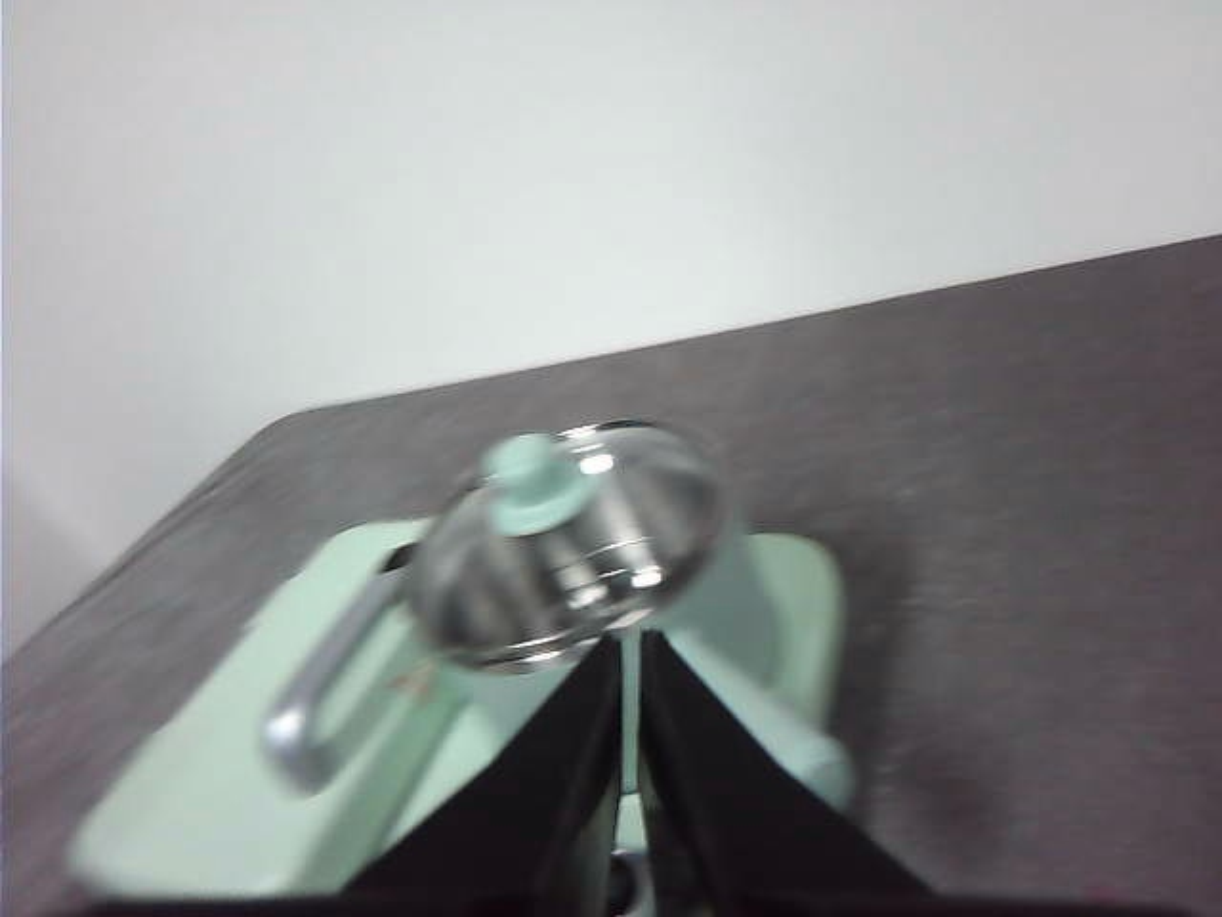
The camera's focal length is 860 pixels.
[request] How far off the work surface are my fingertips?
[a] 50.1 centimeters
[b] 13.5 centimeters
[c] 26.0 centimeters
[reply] c
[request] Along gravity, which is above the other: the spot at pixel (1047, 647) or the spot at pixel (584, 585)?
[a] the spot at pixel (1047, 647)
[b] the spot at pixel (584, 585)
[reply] b
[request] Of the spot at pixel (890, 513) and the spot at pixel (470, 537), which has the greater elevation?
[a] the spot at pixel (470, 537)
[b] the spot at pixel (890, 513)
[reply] a
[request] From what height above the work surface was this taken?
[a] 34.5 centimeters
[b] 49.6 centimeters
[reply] a
